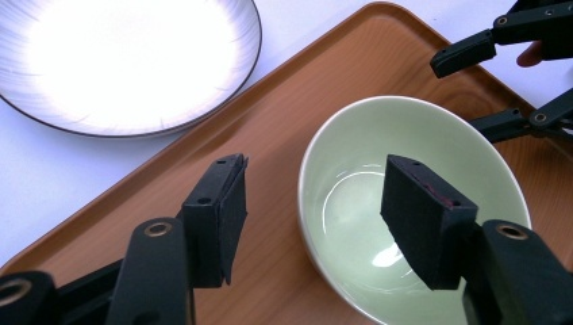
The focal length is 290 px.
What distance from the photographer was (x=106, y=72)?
0.212 meters

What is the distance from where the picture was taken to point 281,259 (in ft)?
0.608

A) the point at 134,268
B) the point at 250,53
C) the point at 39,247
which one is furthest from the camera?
the point at 250,53

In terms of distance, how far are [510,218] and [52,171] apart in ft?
0.897

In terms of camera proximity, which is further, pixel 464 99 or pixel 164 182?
pixel 464 99

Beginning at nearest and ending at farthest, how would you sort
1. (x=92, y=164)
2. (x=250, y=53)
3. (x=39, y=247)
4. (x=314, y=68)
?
(x=39, y=247), (x=92, y=164), (x=250, y=53), (x=314, y=68)

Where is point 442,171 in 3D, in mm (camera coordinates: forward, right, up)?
(188, 100, -5)

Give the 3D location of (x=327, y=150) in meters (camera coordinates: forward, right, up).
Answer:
(0.175, 0.024, 0.007)

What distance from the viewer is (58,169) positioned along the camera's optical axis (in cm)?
18.6

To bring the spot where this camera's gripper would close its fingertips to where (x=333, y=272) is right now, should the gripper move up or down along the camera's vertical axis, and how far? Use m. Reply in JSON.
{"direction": "down", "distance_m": 0.062}

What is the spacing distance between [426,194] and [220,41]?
0.212m

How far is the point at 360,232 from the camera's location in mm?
199

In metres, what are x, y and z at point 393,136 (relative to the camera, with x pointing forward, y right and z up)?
(0.188, 0.069, 0.017)

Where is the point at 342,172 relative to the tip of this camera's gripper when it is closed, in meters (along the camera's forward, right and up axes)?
(0.091, 0.029, 0.001)

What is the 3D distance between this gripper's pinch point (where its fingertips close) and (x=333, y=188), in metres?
0.094

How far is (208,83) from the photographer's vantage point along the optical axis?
0.222m

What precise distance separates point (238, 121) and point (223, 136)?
0.016 metres

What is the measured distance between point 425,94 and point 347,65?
0.073 m

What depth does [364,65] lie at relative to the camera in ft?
0.850

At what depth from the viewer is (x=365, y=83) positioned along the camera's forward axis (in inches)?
9.91

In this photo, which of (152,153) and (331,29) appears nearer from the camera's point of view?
(152,153)

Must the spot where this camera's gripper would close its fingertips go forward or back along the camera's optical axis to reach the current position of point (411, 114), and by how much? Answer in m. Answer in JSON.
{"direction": "forward", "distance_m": 0.061}

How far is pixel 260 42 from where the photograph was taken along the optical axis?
215mm

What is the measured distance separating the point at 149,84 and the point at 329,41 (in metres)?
0.152

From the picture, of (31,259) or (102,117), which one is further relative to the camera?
(102,117)

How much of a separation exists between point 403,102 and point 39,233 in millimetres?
225

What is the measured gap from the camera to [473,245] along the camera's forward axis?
0.228 ft
